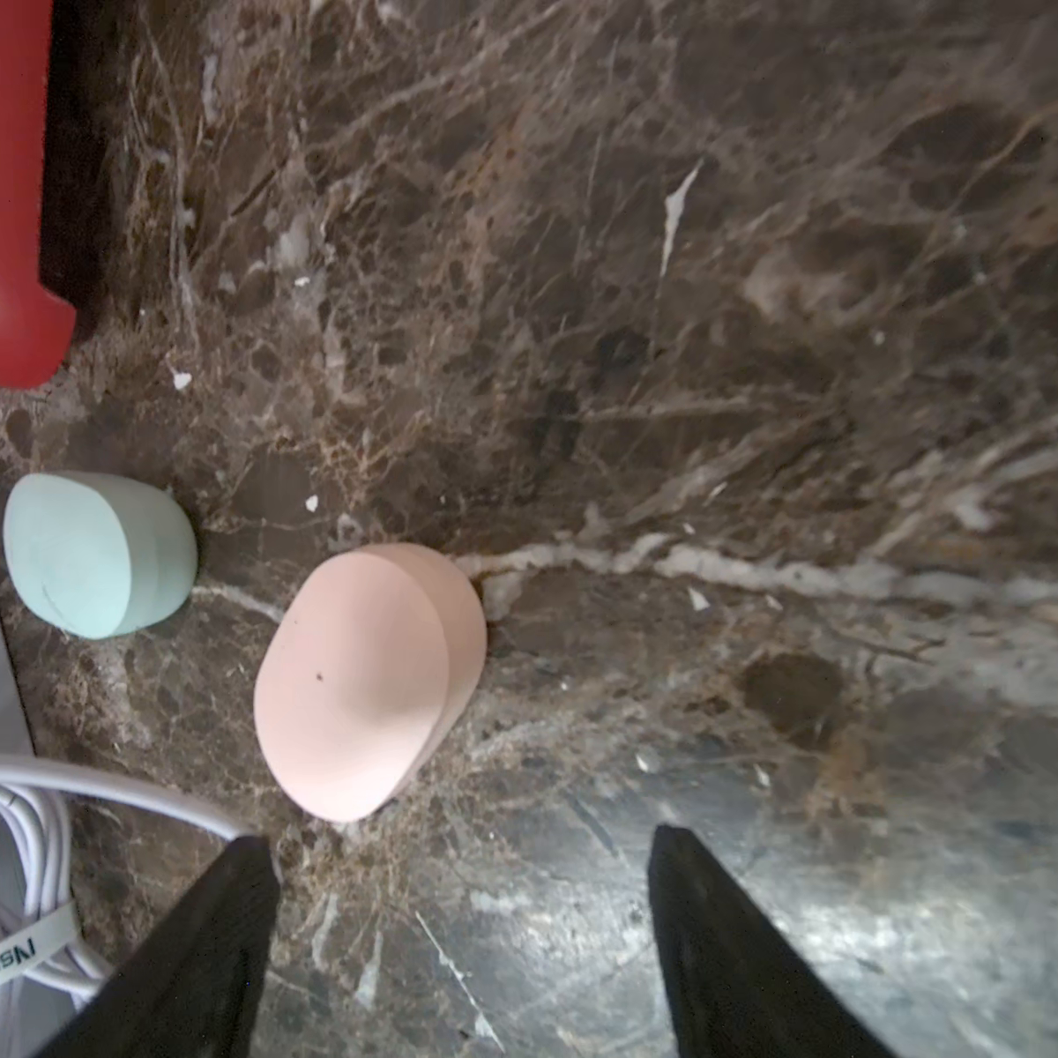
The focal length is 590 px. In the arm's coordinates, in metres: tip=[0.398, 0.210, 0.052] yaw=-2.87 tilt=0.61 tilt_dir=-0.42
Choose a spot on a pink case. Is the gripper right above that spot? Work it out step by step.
Pink case: at (369, 679)
Spot straight below the gripper: (551, 757)
Offset right in the picture ≈ -0.029 m
Offset up in the picture ≈ 0.020 m
Picture right, in the arm's axes = (cos(yaw), sin(yaw)) = (cos(-2.87), sin(-2.87)) = (-0.963, -0.268)
Picture up, in the arm's axes = (-sin(yaw), cos(yaw)) = (0.268, -0.963)
Move = offset right × picture right + offset up × picture up = -0.029 × (-0.963, -0.268) + 0.020 × (0.268, -0.963) = (0.033, -0.011) m
New position = tip + move = (0.398, 0.210) + (0.033, -0.011) = (0.431, 0.199) m
Length of the move = √(0.033² + (-0.011)²) = 0.035 m
Lined up (within 0.02 m)? 0.035 ≥ 0.02, so no
